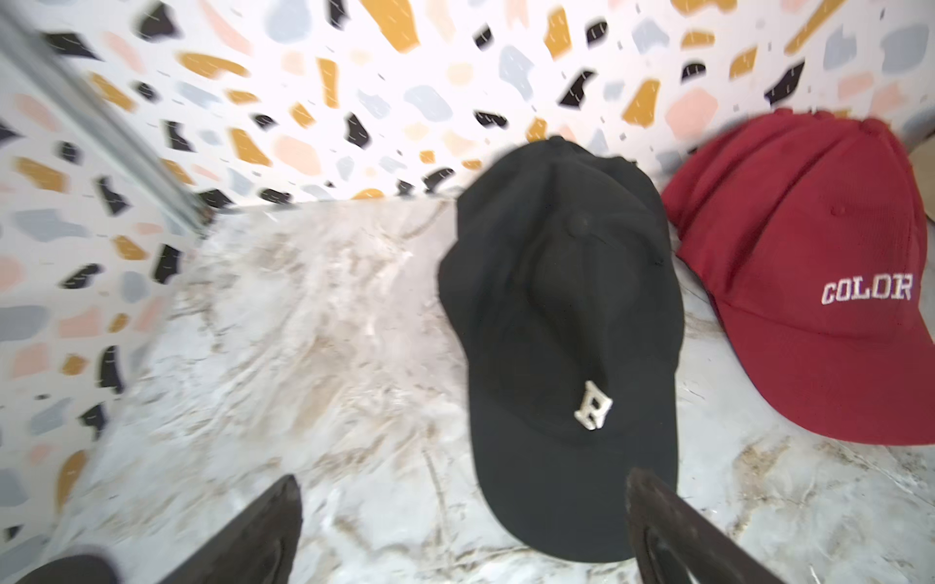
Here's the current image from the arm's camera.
From the jaws, how far left or right is the black caps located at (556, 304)? Report lengths in cm. Positive means right.

6.7

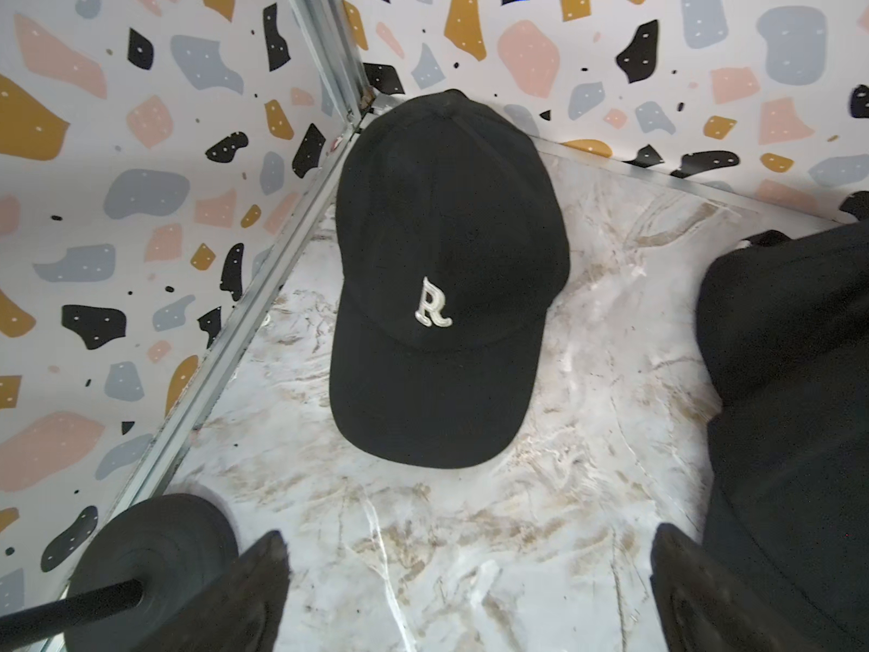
From the jaws, how far left or right is the lone black cap located at (438, 283)? Report lengths in cm. Positive means right.

-1.9

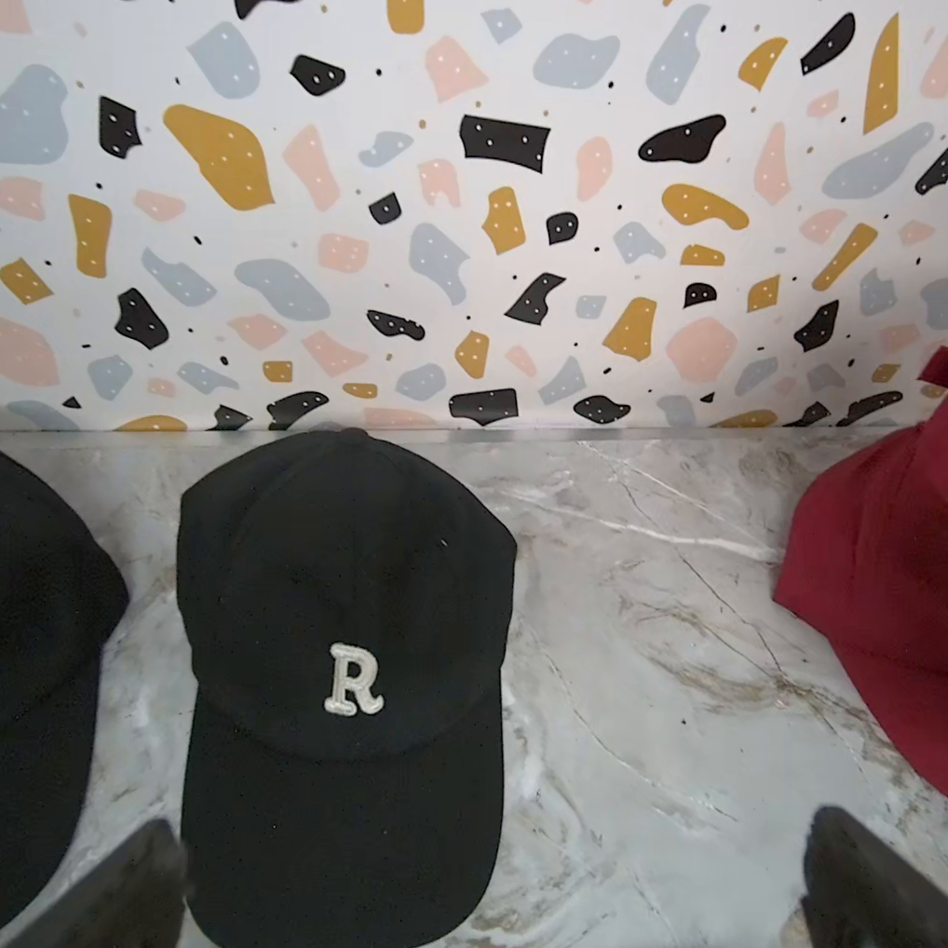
From the jaws, how far left or right is the black cap? Report lengths in cm. Use signs: + is right.

-7.0

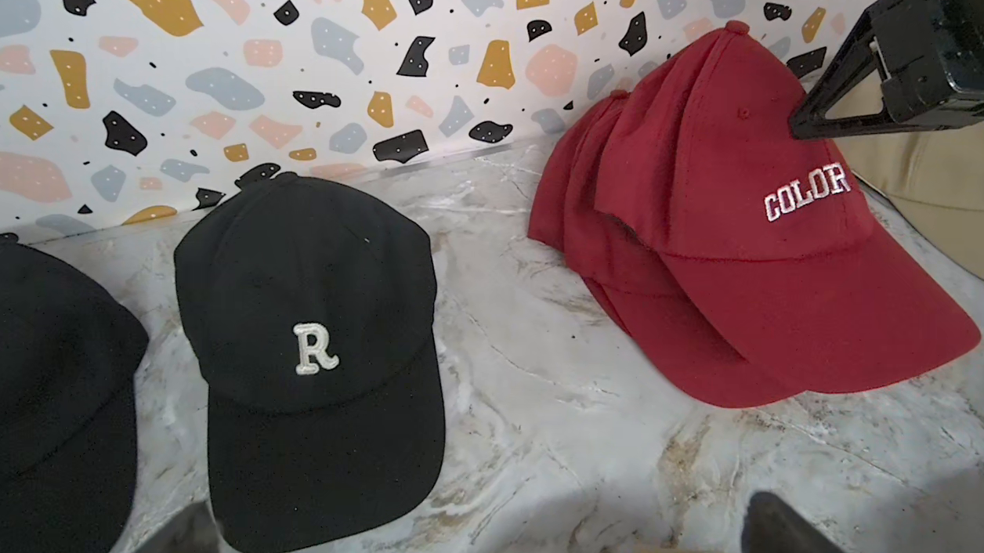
From the jaws, how far left or right is the black caps located at (304, 323)? Report lengths in cm. Use signs: + is right.

-11.3

